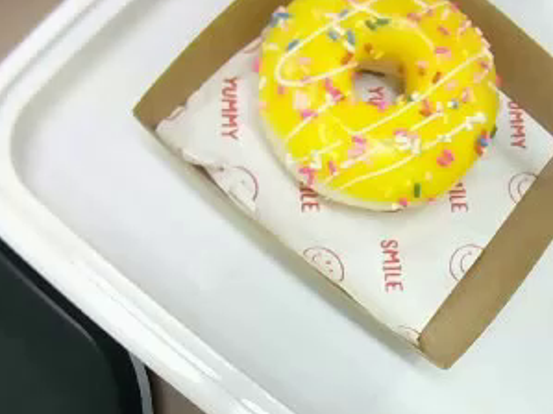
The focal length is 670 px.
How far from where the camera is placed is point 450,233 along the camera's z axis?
0.258 meters

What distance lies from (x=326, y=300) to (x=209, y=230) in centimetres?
5.2

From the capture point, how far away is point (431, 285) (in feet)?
0.828

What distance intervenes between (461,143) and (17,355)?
18.4 centimetres

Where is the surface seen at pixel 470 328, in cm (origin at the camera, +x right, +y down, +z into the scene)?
(7.0, 4.4, 23.1)

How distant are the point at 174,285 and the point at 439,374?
107 mm

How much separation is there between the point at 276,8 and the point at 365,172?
8.4 centimetres

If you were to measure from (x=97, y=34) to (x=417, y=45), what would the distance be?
0.123 m

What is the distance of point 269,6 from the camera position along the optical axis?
0.262 meters

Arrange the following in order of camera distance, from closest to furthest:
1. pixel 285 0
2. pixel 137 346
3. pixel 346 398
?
pixel 137 346, pixel 346 398, pixel 285 0

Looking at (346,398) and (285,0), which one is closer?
(346,398)

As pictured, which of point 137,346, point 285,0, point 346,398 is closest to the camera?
point 137,346

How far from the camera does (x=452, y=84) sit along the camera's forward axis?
0.235 metres

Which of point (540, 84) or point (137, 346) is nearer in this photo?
point (137, 346)

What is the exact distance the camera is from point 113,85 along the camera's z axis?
26.2cm

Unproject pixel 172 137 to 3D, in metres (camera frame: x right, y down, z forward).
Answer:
(-0.039, -0.026, 0.249)

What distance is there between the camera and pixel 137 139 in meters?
0.258

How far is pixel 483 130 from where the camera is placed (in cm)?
23.7

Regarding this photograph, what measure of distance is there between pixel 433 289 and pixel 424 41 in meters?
0.095

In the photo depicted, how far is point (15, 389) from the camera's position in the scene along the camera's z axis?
237 millimetres

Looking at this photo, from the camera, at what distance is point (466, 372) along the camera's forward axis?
0.817 ft

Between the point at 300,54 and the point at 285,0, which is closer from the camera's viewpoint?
the point at 300,54

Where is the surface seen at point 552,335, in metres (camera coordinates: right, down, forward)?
(0.113, 0.053, 0.255)
